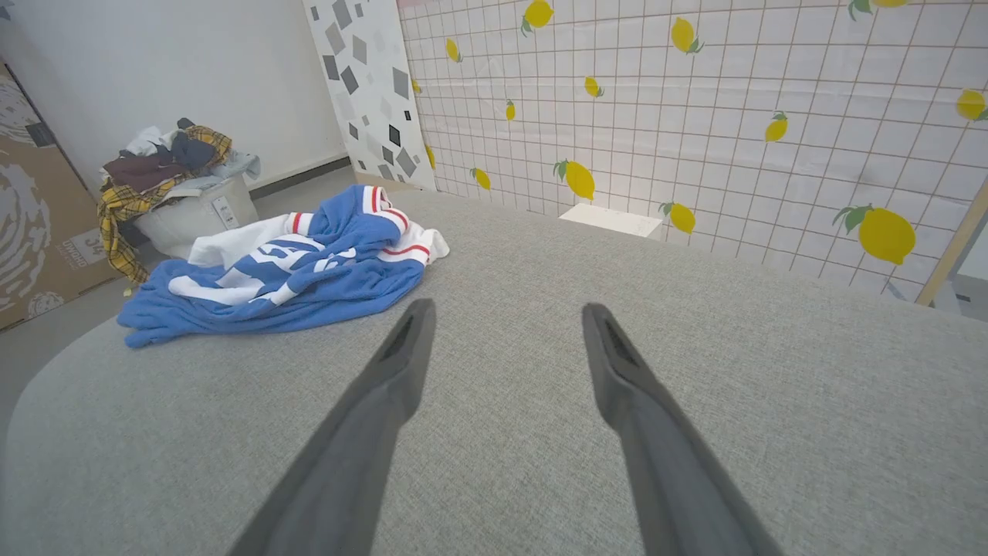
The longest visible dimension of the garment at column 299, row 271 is 0.272 metres.
